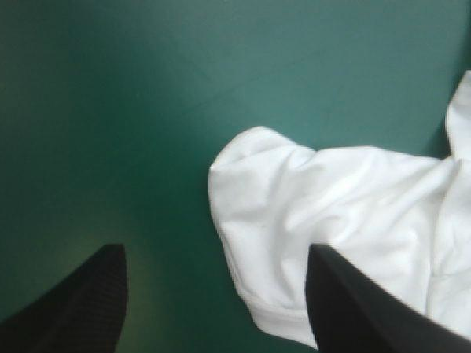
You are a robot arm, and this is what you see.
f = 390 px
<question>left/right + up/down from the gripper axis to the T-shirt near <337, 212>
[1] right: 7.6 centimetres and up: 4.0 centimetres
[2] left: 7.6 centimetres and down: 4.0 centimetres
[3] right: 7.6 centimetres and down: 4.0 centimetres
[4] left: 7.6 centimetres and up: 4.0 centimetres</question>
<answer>3</answer>
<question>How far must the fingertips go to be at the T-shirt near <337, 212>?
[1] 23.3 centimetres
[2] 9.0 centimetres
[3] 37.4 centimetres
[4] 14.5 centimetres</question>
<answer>4</answer>
